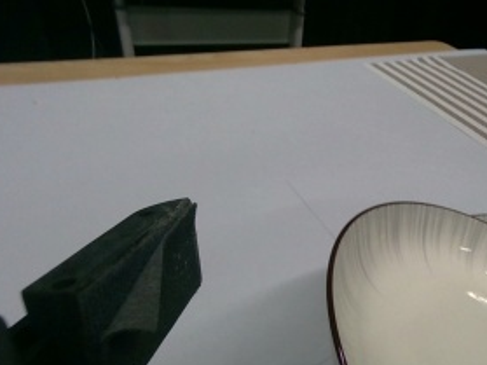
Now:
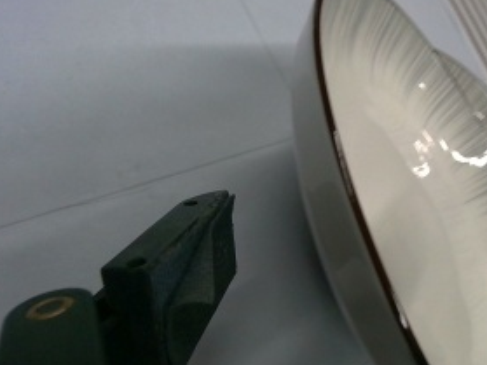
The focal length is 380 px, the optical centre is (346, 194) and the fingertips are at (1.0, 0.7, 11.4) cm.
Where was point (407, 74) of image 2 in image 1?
[463, 244]
